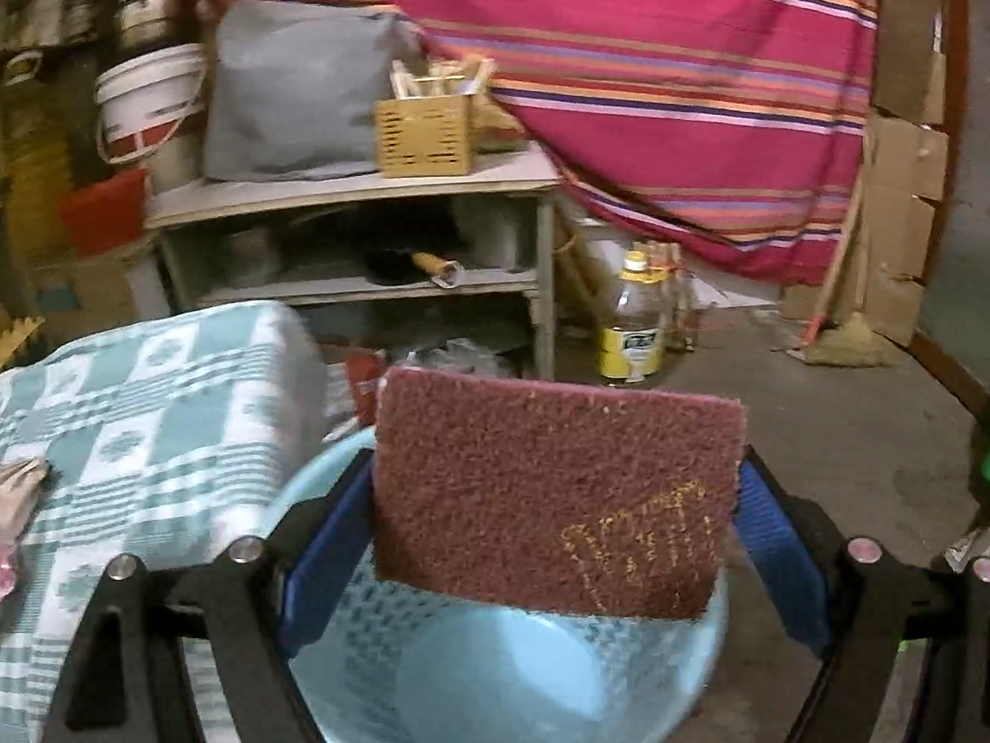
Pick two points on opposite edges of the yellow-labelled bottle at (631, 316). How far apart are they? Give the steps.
Real size ≈ 12.9 cm
Opposite edges: (609, 315), (663, 319)
Size in pixels = √((663 − 609)² + (319 − 315)²) = 54 px
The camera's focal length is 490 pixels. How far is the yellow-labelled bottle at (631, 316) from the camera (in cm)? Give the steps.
Depth = focal length × real size / size in pixels = 490 × 12.9 / 54 = 117.1 cm
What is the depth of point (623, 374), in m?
1.11
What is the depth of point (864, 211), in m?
1.25
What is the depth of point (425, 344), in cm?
104.5
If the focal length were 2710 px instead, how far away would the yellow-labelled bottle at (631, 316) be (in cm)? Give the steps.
Depth = focal length × real size / size in pixels = 2710 × 12.9 / 54 = 647.4 cm
